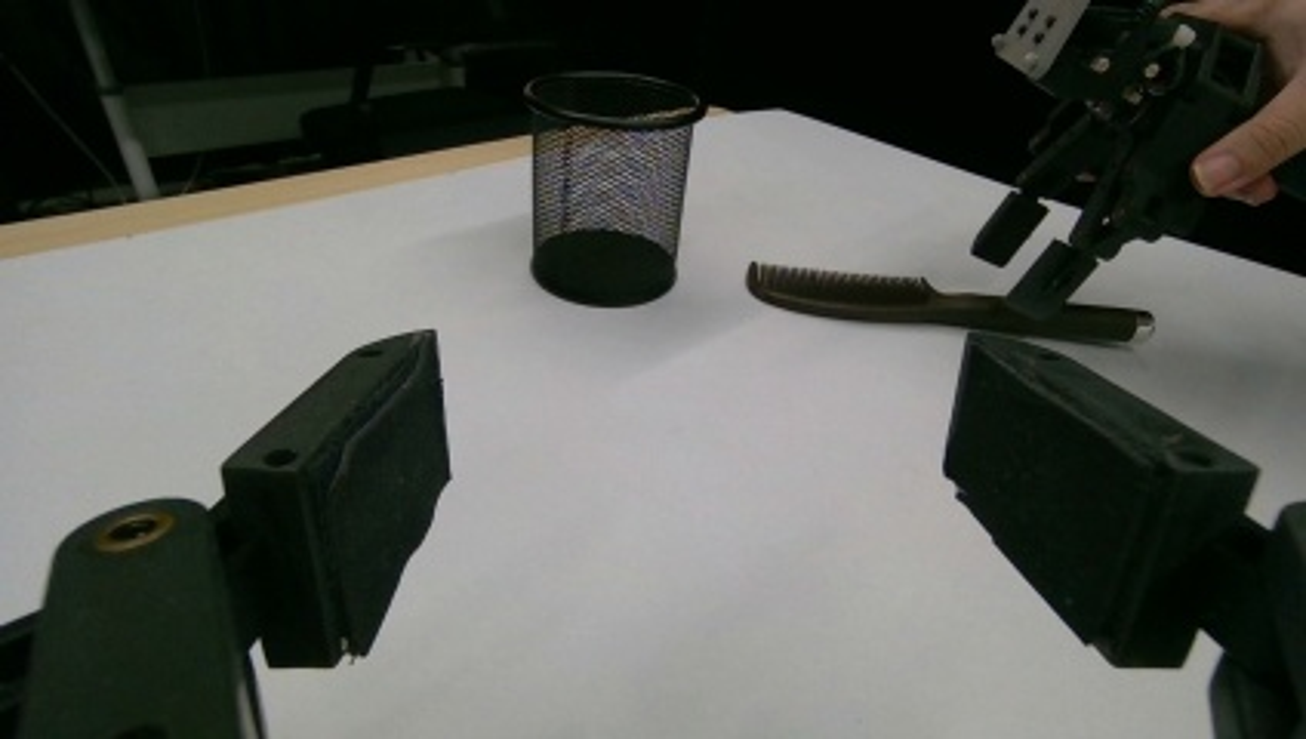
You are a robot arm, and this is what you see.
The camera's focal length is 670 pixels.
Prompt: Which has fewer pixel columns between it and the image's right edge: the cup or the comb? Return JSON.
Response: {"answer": "the comb"}

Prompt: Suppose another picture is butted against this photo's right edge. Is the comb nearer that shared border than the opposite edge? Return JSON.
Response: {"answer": "yes"}

